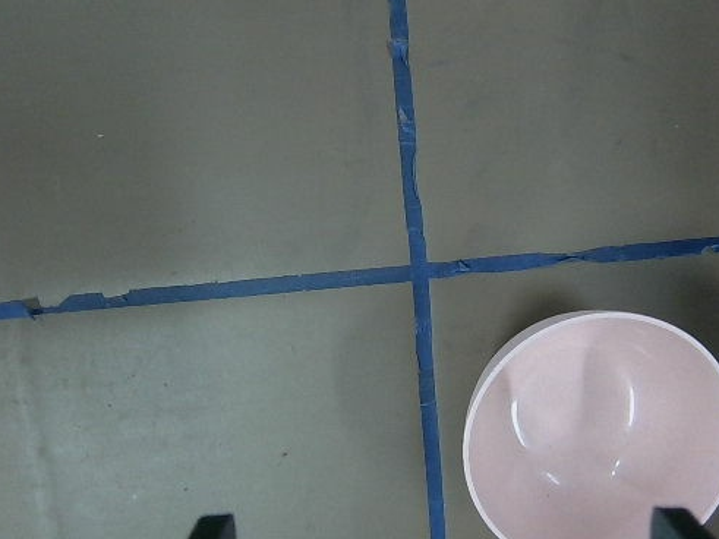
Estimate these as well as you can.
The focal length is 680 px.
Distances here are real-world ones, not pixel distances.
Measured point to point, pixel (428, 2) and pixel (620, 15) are 108 millimeters apart.
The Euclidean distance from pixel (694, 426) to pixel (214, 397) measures 282 millimeters.
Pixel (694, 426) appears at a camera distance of 373 millimeters.
